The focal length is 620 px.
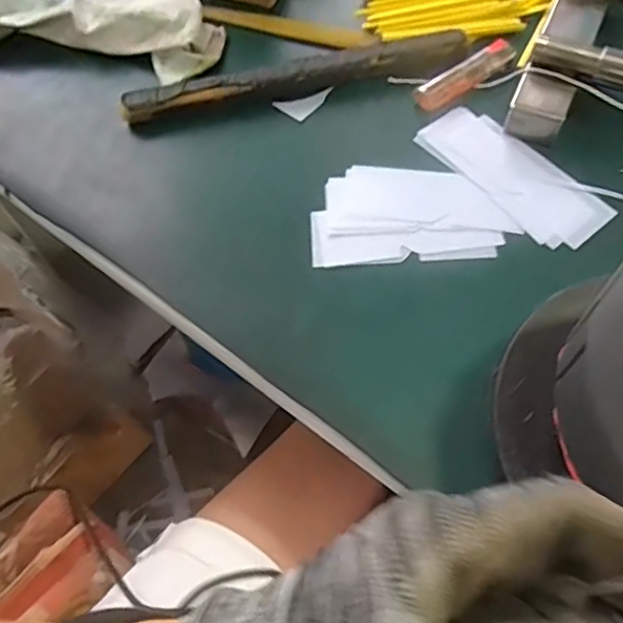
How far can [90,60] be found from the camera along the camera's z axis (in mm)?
499

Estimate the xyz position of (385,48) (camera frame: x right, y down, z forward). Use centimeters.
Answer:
(5.6, -19.8, 46.7)

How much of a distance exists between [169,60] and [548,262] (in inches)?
12.71

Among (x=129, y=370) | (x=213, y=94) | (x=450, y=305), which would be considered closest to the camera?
(x=450, y=305)

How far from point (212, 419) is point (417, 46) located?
756mm

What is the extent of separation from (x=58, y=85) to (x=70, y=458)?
480 mm

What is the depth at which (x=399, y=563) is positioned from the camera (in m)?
0.163

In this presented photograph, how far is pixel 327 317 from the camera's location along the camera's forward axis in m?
0.397

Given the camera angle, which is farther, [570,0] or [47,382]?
[47,382]

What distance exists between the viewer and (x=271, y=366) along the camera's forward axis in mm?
388

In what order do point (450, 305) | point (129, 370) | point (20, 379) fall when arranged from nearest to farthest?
point (450, 305), point (20, 379), point (129, 370)

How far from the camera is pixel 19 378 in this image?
712 millimetres

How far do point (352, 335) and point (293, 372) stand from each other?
4.5 centimetres

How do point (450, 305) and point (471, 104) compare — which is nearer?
point (450, 305)

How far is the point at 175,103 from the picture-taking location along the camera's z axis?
455mm

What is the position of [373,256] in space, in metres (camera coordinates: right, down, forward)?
(0.041, -0.036, 0.408)

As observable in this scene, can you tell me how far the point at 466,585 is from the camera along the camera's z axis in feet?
0.527

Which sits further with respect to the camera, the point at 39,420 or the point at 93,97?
the point at 39,420

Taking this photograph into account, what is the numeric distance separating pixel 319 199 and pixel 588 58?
0.664ft

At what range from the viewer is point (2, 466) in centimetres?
72.5

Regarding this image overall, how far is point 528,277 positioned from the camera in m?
0.395

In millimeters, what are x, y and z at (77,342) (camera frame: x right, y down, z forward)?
(-284, 38, 750)

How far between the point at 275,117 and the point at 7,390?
0.465 m
